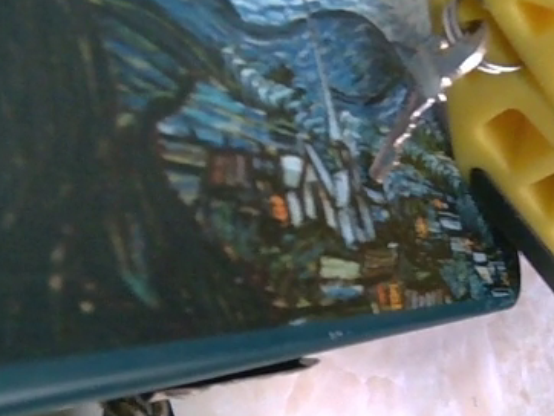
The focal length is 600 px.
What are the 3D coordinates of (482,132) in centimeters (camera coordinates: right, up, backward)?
(3.6, 1.3, -10.4)

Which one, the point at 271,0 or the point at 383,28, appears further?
the point at 383,28

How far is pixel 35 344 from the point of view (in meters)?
0.041

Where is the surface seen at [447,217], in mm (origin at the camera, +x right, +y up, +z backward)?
(29, -2, -101)

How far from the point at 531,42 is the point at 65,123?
68 millimetres

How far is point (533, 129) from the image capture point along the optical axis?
10.2 cm

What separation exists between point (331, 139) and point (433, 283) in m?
0.029

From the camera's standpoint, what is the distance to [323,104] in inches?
3.11

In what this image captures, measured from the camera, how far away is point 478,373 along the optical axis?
0.953 feet

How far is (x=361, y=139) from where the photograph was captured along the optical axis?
8.4 cm

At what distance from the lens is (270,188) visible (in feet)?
0.214

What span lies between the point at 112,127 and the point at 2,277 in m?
0.016

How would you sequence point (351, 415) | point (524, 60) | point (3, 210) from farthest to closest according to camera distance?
point (351, 415)
point (524, 60)
point (3, 210)

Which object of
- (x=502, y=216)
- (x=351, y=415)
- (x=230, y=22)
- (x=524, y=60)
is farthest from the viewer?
(x=351, y=415)

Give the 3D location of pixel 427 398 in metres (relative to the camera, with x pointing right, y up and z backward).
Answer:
(0.062, -0.079, -0.241)

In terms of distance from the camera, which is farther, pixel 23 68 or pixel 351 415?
pixel 351 415

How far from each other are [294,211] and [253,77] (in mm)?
16

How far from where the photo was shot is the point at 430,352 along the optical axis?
0.254m

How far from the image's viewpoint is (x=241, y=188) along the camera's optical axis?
0.061m

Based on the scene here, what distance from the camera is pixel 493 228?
0.117 metres

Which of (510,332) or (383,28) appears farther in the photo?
(510,332)
